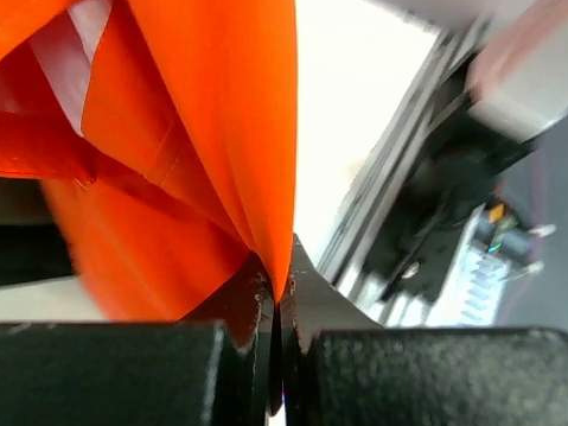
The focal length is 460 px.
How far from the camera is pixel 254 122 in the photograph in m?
0.100

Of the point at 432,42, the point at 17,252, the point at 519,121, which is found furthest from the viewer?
the point at 432,42

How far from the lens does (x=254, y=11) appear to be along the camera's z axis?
9.3 cm

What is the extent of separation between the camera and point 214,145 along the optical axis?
11.1 centimetres

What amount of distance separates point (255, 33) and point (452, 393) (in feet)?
0.268

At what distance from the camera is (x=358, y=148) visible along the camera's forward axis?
46.4cm

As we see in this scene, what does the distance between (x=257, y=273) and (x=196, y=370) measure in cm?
7.5

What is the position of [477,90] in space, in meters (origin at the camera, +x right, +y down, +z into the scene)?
(0.128, -0.081, 0.301)

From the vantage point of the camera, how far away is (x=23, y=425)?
31 mm

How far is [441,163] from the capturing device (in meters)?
0.339

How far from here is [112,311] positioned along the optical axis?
318 mm

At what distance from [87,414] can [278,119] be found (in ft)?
0.256

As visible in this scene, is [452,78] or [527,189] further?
[527,189]

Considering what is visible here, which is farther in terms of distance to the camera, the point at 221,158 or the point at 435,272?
the point at 435,272

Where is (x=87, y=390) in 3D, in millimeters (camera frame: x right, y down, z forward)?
(-13, 12, 32)

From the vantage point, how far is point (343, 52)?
0.526 metres

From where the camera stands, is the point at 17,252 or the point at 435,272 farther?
the point at 435,272

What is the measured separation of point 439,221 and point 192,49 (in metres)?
0.346

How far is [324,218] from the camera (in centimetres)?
42.1

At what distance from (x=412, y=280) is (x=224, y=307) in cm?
32.8

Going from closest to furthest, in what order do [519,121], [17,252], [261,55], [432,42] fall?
[261,55] < [519,121] < [17,252] < [432,42]

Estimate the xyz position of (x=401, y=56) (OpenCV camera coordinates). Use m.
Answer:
(0.139, -0.185, 0.538)
